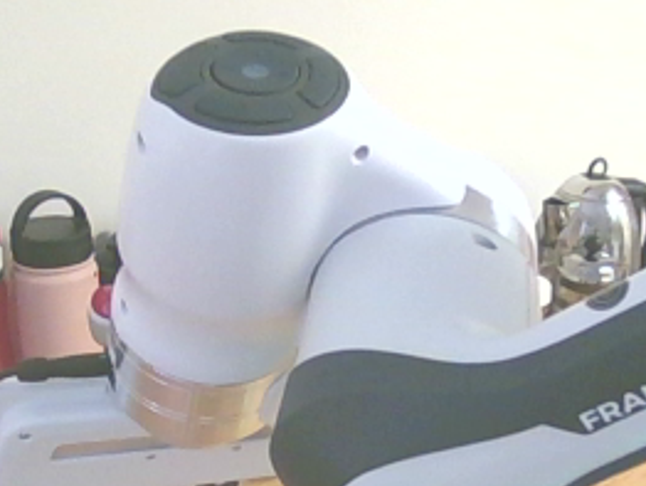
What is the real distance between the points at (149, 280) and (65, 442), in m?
0.126
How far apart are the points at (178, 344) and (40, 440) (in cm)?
10.1
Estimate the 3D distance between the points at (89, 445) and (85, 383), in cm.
3.6
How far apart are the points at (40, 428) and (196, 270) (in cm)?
13.5
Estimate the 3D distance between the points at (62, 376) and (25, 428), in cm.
3.0
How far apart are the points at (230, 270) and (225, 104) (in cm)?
6.2
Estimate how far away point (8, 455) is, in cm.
45.5
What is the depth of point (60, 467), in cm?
47.4
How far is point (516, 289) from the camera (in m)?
0.365
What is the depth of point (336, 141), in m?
0.343
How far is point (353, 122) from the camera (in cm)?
34.9
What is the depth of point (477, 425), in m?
0.305
